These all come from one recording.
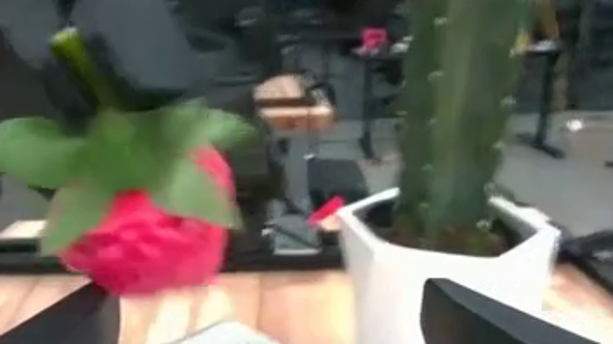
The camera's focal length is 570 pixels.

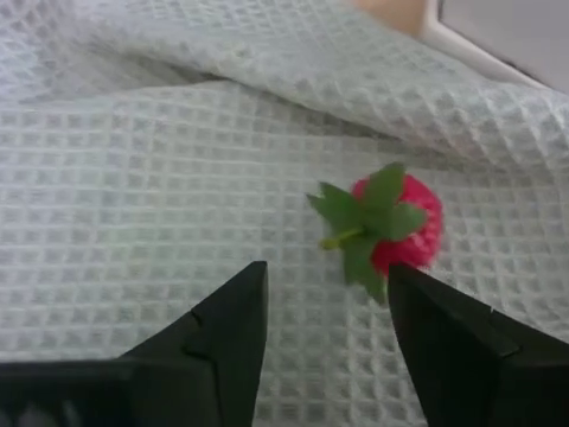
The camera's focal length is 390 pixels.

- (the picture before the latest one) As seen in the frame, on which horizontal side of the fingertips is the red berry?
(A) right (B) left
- B
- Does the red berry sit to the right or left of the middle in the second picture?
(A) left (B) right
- B
